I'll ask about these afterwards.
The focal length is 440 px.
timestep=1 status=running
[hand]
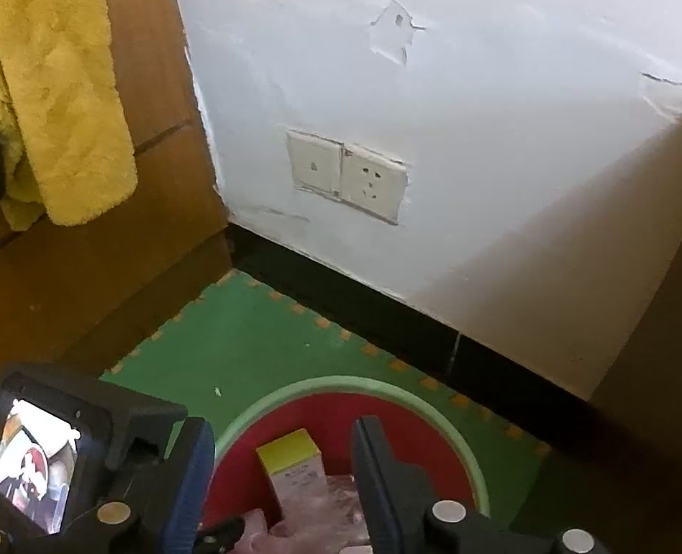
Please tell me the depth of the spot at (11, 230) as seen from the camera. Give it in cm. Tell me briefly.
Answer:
Looks like 44.6 centimeters.
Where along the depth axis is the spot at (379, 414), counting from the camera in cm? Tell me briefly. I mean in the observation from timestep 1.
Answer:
Roughly 38.7 centimeters.
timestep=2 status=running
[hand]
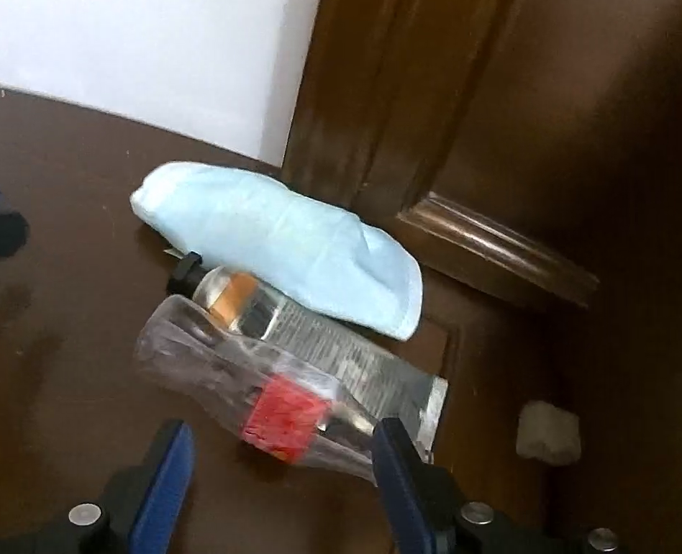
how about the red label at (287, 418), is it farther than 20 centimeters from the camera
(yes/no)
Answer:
no
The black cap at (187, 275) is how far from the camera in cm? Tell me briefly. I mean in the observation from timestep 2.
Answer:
Depth: 15.0 centimeters.
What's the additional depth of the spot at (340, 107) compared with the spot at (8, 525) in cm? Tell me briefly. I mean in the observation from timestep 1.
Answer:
About 38.2 centimeters.
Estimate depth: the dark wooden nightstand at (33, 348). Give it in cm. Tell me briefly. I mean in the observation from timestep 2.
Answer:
Somewhere near 13.1 centimeters.
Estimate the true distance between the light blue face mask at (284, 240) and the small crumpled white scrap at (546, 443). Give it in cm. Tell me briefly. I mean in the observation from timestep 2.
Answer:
Estimated: 12.9 centimeters.
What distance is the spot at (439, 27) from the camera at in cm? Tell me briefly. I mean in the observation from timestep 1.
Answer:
The spot at (439, 27) sits about 36.1 centimeters away.
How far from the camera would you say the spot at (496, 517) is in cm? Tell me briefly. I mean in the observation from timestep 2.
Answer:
Maybe 7.3 centimeters.
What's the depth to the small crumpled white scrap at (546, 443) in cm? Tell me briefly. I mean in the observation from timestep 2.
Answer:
Its depth is about 15.2 centimeters.
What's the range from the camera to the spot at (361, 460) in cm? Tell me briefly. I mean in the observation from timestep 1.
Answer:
It's 10.0 centimeters away.
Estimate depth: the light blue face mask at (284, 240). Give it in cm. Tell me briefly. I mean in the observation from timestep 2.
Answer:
The depth is 16.4 centimeters.
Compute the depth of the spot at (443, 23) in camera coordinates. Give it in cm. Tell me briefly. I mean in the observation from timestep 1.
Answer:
The spot at (443, 23) sits about 35.5 centimeters away.
